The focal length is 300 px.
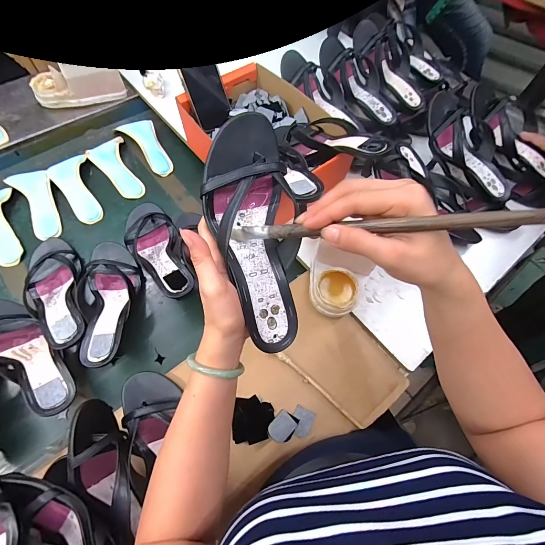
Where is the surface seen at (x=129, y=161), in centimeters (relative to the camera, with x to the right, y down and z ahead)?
(-32.5, -25.3, 68.2)

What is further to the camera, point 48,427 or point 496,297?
point 496,297

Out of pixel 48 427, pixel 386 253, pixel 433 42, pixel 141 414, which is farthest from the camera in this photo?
pixel 433 42

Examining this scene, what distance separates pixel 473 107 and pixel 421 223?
22.80 inches

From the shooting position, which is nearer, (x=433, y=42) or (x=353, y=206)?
(x=353, y=206)

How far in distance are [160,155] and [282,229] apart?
0.535 metres

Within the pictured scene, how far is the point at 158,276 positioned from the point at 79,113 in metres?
0.525

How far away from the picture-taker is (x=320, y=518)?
207 millimetres

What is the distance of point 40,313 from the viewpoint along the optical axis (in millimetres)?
481

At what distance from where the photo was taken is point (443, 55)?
1251 millimetres

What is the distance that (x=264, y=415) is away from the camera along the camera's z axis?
0.442 m

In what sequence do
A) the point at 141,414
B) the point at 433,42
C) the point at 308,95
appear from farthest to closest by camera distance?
1. the point at 433,42
2. the point at 308,95
3. the point at 141,414

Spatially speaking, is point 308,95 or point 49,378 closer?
point 49,378

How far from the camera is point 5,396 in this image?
471mm

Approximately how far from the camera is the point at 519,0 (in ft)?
2.682

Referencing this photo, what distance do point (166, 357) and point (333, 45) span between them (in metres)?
0.745

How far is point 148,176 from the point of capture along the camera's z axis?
0.664m

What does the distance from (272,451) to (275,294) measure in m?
0.259

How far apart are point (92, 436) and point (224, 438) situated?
0.173 m

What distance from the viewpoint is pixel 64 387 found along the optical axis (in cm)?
42.9

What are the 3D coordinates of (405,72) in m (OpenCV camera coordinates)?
(0.305, -0.460, 0.689)

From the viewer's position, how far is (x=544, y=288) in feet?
2.672

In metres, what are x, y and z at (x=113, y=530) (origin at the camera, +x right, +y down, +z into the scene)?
(-0.177, 0.286, 0.332)
